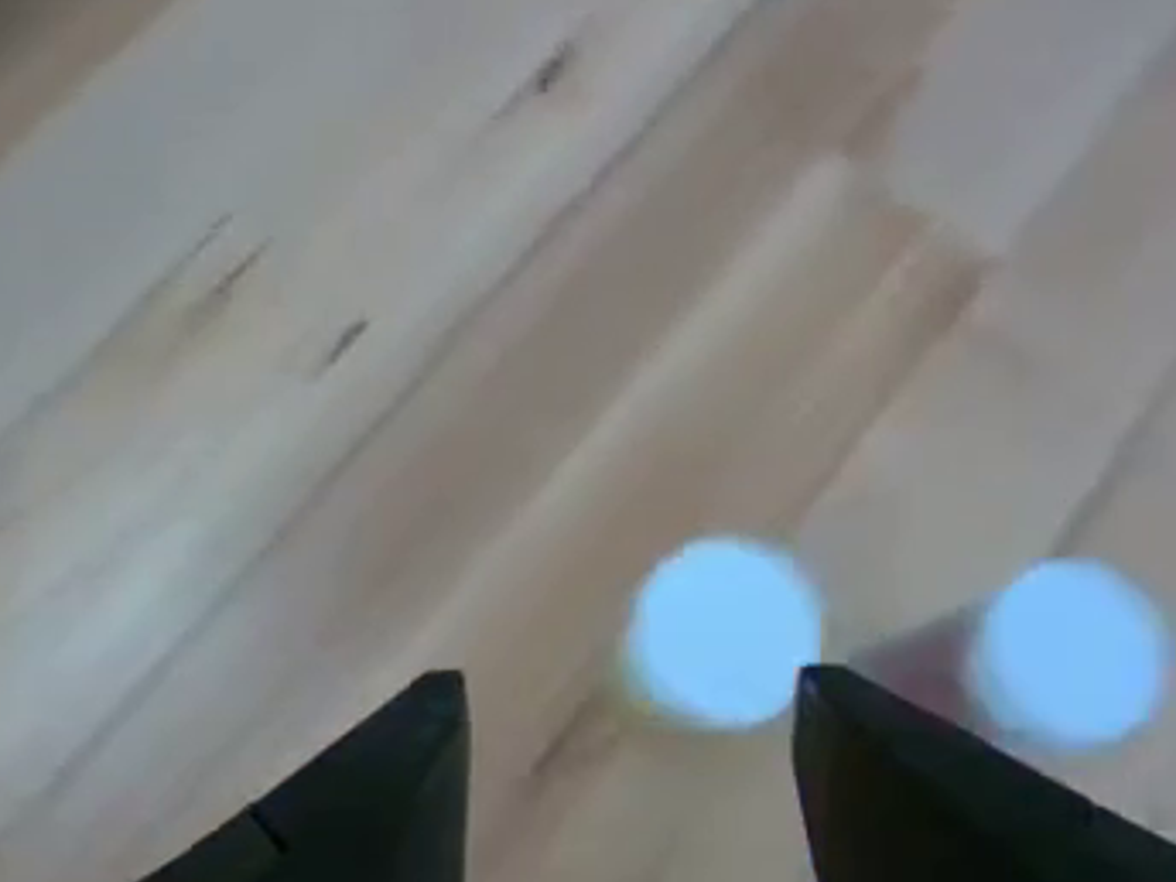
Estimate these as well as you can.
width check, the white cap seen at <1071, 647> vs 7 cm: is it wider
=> no
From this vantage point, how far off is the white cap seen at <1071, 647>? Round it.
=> Its depth is about 16 cm.
